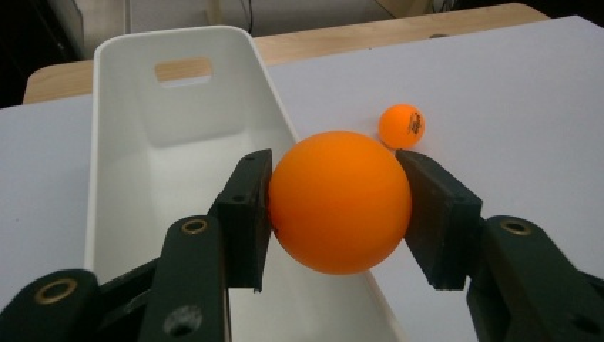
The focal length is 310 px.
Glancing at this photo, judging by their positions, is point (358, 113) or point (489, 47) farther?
point (489, 47)

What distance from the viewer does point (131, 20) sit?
1784 millimetres

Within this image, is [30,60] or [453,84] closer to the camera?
[453,84]

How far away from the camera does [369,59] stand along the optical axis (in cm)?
38.5

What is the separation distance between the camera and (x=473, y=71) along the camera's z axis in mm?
383

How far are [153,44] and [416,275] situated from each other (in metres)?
0.244

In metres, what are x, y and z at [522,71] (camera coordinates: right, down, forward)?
(0.280, -0.126, 0.390)

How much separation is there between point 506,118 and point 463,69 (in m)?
0.093

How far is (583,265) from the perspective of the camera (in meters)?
0.228

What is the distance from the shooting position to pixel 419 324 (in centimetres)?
19.5

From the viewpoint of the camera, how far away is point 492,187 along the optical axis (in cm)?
26.8

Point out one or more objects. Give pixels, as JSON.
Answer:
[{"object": "orange ball", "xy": [339, 200]}, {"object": "long white bin", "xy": [130, 136]}]

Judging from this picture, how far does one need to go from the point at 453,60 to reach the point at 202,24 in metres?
1.731

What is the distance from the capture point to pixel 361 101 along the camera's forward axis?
0.331m

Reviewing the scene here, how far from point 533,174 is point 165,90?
327 mm

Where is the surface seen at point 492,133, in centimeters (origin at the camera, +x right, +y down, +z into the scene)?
(19.3, -3.9, 31.3)

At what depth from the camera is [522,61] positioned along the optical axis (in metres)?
0.405

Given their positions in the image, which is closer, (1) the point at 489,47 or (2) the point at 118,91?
(2) the point at 118,91
